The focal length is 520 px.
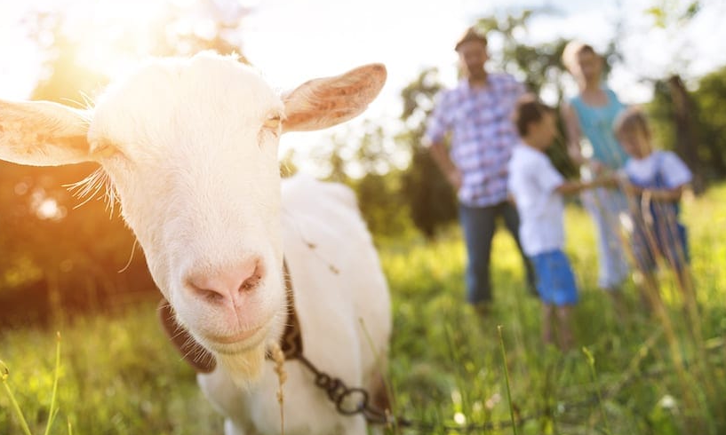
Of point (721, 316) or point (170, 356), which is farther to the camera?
point (170, 356)

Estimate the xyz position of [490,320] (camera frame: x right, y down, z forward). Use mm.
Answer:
(1053, 853, 4266)

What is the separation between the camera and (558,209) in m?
3.65

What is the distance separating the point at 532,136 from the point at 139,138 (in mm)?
2891

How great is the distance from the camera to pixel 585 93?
4.02m

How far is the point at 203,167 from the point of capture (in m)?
1.34

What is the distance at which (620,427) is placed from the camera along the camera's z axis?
231 cm

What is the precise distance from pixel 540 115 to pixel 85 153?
115 inches

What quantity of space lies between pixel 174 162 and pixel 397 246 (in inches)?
420

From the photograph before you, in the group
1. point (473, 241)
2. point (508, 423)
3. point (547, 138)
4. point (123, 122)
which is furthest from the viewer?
point (473, 241)

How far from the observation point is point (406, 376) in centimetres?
386

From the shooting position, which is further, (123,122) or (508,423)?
(508,423)

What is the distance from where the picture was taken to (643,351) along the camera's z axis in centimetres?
211

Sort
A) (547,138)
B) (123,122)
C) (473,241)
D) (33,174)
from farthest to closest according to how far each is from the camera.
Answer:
(33,174) → (473,241) → (547,138) → (123,122)

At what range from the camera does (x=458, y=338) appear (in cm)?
219

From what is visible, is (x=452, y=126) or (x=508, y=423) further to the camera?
(x=452, y=126)

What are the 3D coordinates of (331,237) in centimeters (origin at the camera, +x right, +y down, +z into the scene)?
(-15, 10, 261)

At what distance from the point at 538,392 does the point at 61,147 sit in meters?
2.03

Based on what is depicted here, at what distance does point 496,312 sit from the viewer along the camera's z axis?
4648mm

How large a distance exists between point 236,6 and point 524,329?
10.1 ft

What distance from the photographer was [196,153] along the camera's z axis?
137 centimetres

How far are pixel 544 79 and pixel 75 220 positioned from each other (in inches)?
927

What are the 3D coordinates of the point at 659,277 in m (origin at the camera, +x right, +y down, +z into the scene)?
(1.53, 0.31, 2.61)
